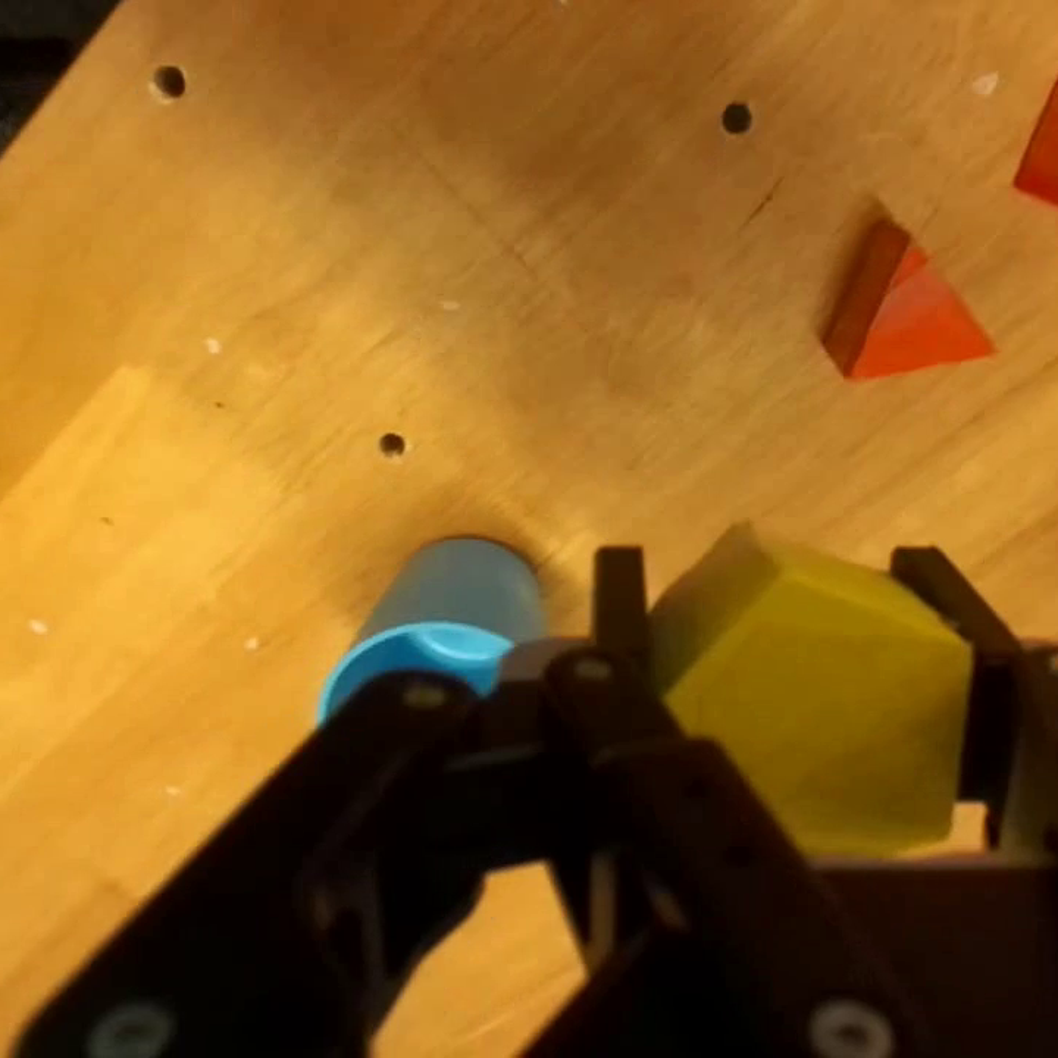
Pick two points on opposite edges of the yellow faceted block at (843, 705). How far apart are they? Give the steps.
Real span: about 4.6 cm
Endpoints: (700, 562), (951, 813)
Span in the image = sqrt((951 - 700)^2 + (813 - 562)^2) = 355 px
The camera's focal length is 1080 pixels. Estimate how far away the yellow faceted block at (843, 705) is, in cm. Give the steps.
Depth = focal length * real span / span in the image = 1080 * 4.6 / 355 = 14.0 cm
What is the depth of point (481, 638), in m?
0.339
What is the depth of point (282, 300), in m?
0.366
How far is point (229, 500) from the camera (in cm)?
39.7
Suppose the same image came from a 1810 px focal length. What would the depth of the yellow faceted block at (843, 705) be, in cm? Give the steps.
Depth = focal length * real span / span in the image = 1810 * 4.6 / 355 = 23.5 cm
